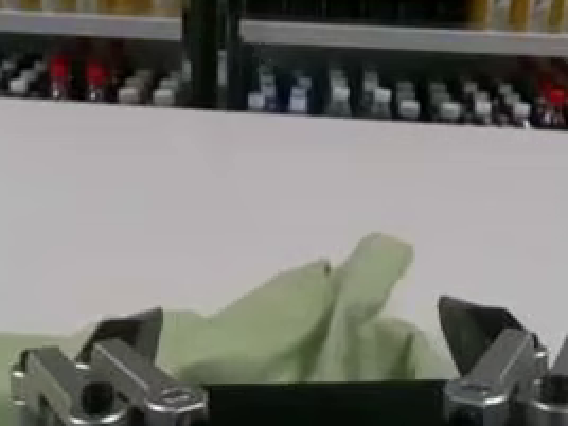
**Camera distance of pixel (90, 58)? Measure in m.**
Roughly 1.45 m

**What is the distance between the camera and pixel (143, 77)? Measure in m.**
Roughly 1.46 m

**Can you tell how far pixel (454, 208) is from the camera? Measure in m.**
Roughly 0.48 m

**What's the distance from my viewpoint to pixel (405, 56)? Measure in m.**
Roughly 1.53 m

